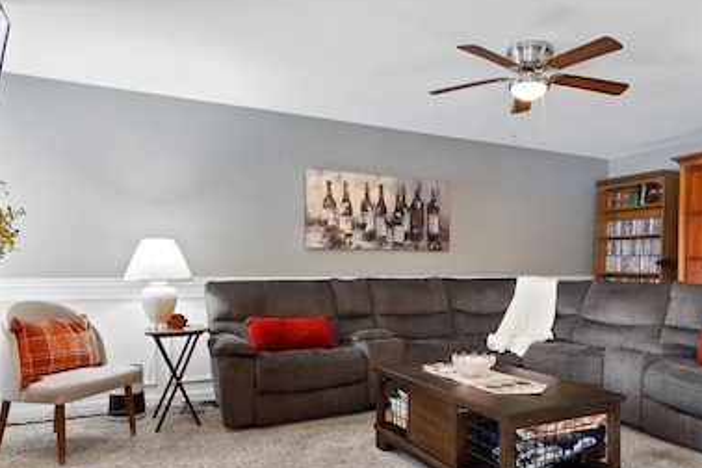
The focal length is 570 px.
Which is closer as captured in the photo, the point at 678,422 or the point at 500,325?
the point at 678,422

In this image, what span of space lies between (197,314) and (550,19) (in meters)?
3.27

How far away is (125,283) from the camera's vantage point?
4299mm

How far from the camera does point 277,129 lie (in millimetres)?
4842

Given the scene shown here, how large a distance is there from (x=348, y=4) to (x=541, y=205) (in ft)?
12.3

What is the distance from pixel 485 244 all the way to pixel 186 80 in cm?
314

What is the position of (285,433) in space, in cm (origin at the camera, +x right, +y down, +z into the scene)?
(-39, 122, 344)

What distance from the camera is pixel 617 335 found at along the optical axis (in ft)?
13.1

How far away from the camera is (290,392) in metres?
3.66

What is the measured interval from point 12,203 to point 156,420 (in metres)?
1.76

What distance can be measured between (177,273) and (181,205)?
82cm

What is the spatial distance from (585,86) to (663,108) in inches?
69.2

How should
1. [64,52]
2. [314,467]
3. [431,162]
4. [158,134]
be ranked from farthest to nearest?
[431,162] → [158,134] → [64,52] → [314,467]

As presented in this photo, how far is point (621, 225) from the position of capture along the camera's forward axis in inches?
230

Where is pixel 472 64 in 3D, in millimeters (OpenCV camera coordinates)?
(776, -1061, 3547)

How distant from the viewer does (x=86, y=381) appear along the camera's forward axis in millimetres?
3080

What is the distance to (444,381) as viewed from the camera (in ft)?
8.67

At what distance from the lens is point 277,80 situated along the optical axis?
4.04m

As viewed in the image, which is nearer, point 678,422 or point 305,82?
point 678,422

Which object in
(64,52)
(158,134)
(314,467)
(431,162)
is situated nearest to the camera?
(314,467)

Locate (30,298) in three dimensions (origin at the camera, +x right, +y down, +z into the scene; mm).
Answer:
(-2163, 451, 4118)

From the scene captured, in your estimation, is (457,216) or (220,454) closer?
(220,454)

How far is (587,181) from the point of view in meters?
6.16
